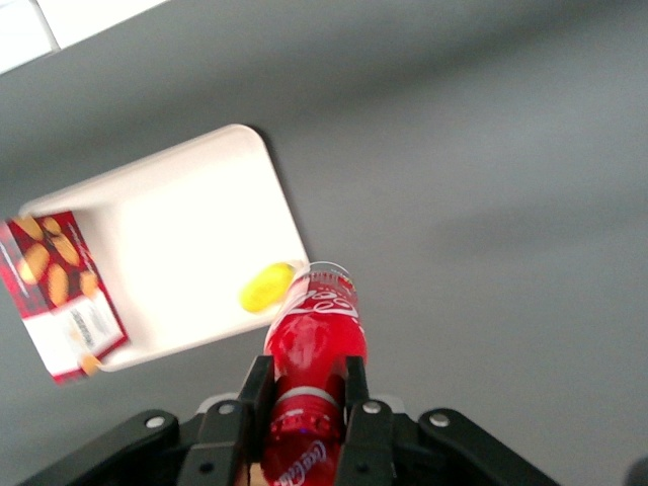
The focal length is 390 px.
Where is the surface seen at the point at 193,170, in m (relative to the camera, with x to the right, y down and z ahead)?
(-0.175, -0.095, 0.507)

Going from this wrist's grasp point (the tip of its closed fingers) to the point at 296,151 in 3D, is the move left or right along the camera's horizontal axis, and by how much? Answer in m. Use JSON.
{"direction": "left", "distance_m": 0.031}

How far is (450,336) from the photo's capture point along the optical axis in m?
0.532

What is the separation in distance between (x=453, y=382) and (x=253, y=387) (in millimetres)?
487

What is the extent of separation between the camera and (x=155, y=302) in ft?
1.802

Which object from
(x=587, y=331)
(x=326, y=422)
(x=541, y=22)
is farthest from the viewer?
(x=587, y=331)

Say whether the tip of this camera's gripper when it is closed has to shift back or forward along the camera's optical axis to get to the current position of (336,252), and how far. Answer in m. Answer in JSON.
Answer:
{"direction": "forward", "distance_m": 0.363}

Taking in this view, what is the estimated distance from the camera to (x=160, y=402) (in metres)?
0.587

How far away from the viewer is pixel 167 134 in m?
0.501

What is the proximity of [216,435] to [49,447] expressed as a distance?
0.725 meters

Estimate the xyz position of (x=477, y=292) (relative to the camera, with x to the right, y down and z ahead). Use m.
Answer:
(0.197, 0.064, 0.516)

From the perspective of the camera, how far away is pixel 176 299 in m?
0.546

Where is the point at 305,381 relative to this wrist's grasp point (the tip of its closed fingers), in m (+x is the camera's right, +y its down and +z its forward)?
(0.002, -0.005, -0.018)

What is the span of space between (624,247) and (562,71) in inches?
9.18

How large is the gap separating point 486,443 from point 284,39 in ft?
1.593

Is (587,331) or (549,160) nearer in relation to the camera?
(549,160)

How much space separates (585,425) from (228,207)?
1.913 feet

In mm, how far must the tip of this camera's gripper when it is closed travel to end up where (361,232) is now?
366

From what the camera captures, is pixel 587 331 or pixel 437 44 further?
pixel 587 331

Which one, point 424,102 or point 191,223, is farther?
point 191,223

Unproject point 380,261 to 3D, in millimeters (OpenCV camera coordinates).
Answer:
(68, 24, 517)

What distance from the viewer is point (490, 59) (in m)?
0.454

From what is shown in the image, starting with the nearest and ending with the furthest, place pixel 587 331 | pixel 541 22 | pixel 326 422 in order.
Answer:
pixel 326 422 → pixel 541 22 → pixel 587 331

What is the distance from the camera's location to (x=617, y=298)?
1.654ft

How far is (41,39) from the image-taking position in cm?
48.9

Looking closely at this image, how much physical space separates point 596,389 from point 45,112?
32.76 inches

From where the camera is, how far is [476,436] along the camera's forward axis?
3.69 inches
